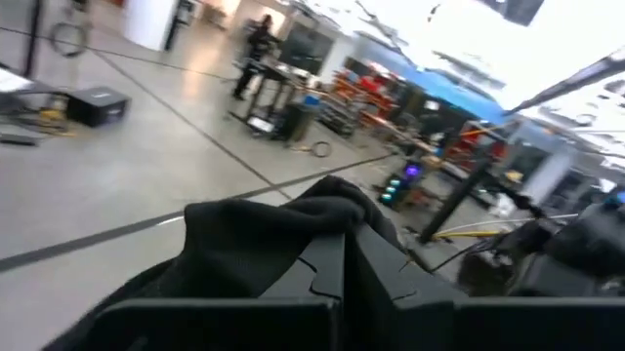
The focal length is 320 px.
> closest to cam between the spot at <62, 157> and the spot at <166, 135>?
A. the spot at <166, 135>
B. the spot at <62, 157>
B. the spot at <62, 157>
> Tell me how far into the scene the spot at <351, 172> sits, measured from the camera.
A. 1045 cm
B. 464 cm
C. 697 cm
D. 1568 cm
B. 464 cm
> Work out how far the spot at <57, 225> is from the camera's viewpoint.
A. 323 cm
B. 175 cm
B. 175 cm
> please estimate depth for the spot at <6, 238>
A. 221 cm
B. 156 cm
B. 156 cm
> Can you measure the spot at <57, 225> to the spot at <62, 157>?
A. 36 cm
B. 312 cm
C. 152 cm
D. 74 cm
D. 74 cm
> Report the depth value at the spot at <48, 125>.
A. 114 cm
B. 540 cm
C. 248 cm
C. 248 cm
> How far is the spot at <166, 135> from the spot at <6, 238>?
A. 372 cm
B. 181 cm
B. 181 cm
